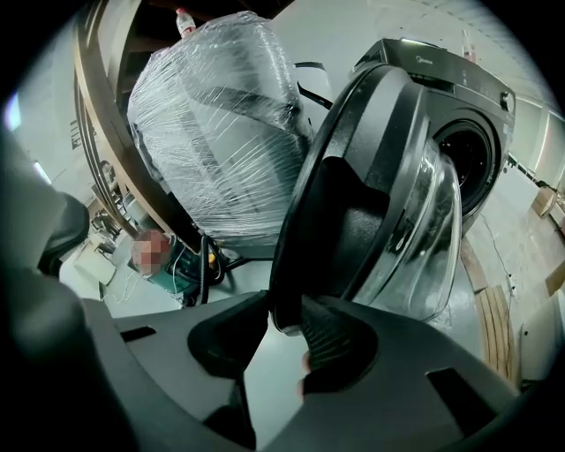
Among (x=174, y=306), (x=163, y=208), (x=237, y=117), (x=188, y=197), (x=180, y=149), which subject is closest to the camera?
(x=237, y=117)

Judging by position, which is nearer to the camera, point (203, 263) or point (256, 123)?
point (256, 123)

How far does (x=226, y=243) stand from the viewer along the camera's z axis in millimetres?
712

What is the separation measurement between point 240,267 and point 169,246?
0.432 metres

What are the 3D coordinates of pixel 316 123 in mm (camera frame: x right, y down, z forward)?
(247, -832, 888)

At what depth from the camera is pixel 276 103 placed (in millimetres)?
300

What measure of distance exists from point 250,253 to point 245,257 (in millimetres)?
70

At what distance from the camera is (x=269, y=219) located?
1.744 ft

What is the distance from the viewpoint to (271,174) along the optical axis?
1.344ft

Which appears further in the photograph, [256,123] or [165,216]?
[165,216]

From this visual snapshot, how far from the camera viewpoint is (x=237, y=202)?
1.581 feet

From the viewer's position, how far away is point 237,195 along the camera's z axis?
461mm

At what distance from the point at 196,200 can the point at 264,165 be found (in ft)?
1.148

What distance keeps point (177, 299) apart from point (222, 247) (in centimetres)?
45.6

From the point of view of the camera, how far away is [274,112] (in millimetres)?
310

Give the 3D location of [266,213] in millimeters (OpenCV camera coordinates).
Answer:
(-74, -56, 511)

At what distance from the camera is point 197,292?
2.369 ft

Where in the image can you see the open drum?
(463,155)
